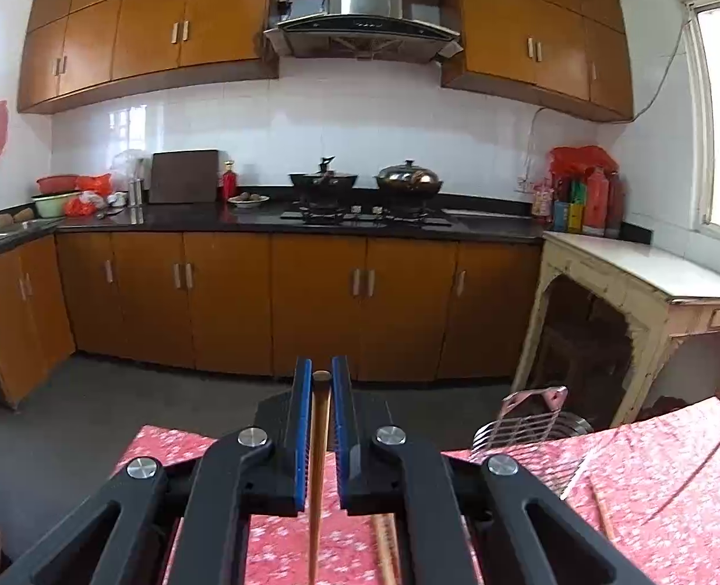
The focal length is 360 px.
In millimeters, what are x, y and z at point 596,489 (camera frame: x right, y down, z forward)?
(348, 284, 375)

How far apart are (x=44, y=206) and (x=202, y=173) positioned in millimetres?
1016

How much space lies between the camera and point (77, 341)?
1.484m

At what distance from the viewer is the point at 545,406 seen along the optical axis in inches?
14.26

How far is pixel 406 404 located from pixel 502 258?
75.5cm

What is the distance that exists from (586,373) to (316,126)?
5.603ft

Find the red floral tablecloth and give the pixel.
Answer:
(695, 538)

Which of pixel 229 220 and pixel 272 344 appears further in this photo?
pixel 272 344

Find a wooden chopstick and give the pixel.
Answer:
(318, 481)

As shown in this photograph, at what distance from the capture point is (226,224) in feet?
4.375

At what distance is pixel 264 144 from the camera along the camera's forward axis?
174.6 cm

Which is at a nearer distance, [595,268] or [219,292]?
[595,268]

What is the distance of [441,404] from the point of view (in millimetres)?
1545

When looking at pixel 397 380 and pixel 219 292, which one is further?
pixel 397 380

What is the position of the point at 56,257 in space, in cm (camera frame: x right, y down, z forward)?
(-148.8, -15.7, 130.0)

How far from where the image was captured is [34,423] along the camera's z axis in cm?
95.2

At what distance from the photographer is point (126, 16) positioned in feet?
3.601

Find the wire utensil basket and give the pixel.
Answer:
(528, 431)

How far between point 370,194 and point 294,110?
614 millimetres

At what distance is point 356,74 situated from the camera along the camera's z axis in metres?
1.651
